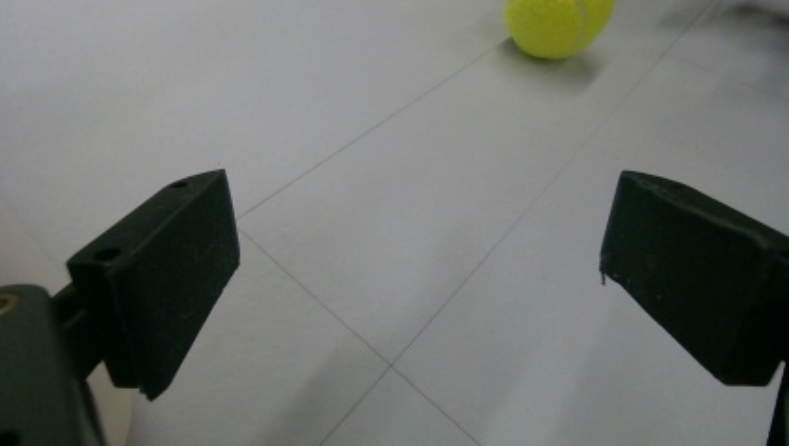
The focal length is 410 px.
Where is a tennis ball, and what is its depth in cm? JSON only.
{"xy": [555, 26], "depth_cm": 24.2}
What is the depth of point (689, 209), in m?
0.070
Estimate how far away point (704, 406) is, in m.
0.135
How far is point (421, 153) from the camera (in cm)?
20.6
